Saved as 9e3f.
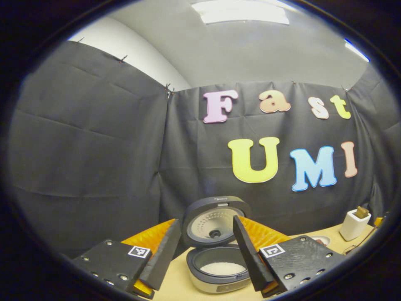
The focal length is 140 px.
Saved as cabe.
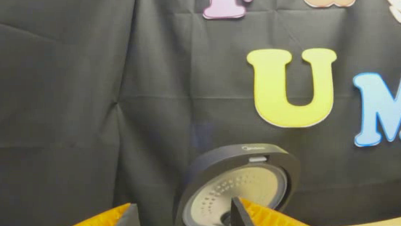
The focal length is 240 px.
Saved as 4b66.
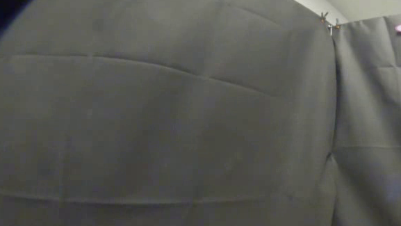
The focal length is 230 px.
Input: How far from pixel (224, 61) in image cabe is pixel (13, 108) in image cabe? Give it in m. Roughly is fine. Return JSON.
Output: {"answer_m": 0.79}
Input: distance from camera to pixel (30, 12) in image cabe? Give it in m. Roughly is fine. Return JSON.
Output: {"answer_m": 0.54}
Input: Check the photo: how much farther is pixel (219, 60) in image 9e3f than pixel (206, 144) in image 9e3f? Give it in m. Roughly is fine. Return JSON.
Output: {"answer_m": 1.09}
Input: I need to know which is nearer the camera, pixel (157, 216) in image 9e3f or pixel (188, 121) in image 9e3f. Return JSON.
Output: {"answer": "pixel (157, 216) in image 9e3f"}
